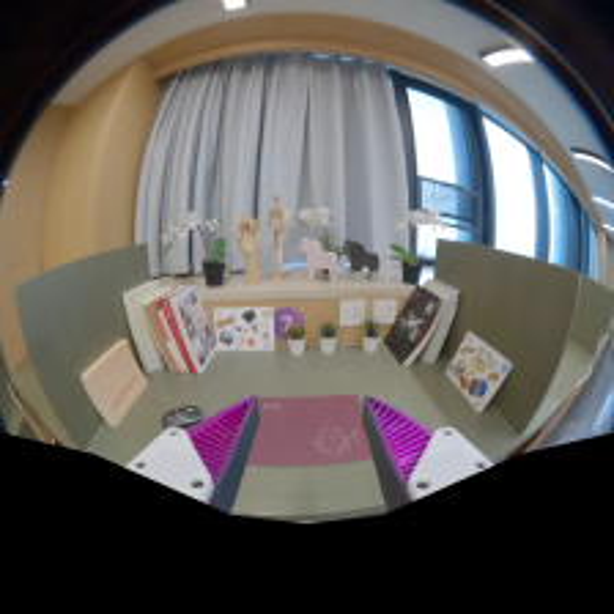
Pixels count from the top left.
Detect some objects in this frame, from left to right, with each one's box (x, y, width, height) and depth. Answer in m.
book: [123, 280, 41, 93], 0.625 m
book: [145, 291, 39, 82], 0.598 m
white orchid plant: [162, 211, 63, 52], 0.817 m
black computer mouse: [162, 406, 41, 22], 0.447 m
book: [167, 285, 50, 88], 0.685 m
book: [214, 307, 60, 44], 0.803 m
wooden mannequin figure: [233, 214, 27, 71], 0.777 m
wooden mannequin figure: [269, 195, 27, 82], 0.880 m
purple round sign: [274, 307, 30, 33], 0.816 m
small potted plant: [288, 323, 16, 33], 0.790 m
pink horse figurine: [299, 238, 38, 42], 0.850 m
white orchid plant: [299, 208, 44, 47], 0.867 m
small potted plant: [321, 323, 16, 31], 0.793 m
black horse figurine: [345, 238, 33, 33], 0.850 m
small potted plant: [362, 318, 16, 36], 0.793 m
book: [384, 285, 57, 80], 0.732 m
white orchid plant: [389, 208, 52, 58], 0.682 m
book: [419, 280, 41, 85], 0.644 m
book: [447, 332, 66, 79], 0.529 m

